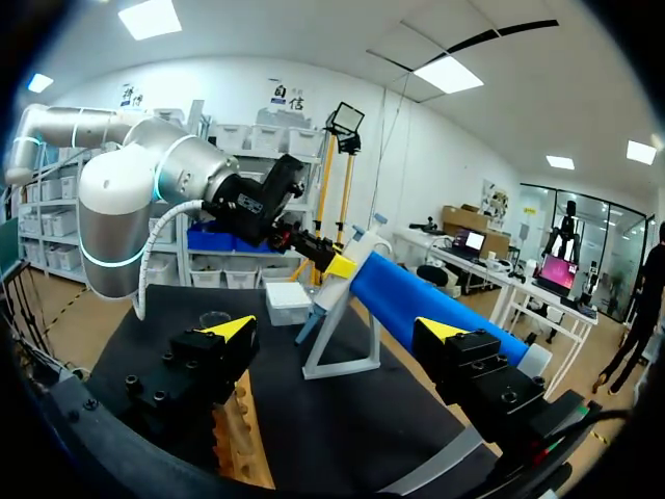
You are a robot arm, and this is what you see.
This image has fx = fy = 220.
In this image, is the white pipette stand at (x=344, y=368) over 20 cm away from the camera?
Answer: yes
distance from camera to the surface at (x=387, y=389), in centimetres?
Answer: 35.5 cm
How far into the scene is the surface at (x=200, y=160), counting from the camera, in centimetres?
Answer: 21.0 cm
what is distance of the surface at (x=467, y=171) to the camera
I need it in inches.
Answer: 123.9 in
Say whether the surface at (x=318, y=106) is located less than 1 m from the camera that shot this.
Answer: no
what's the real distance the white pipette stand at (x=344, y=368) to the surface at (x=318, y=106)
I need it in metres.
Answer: 2.486 m
